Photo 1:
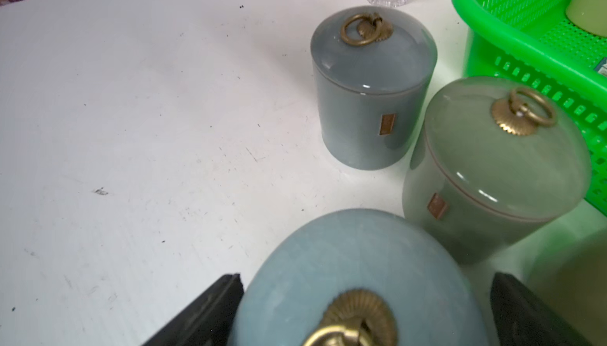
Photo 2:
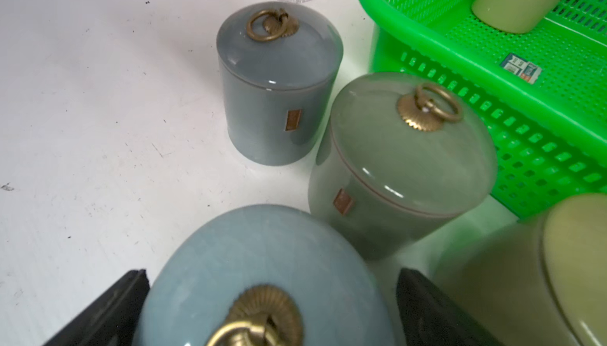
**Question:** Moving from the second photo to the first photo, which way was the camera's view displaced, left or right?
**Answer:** Left

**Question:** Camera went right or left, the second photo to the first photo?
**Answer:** Left

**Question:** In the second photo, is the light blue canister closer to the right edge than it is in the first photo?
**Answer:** No

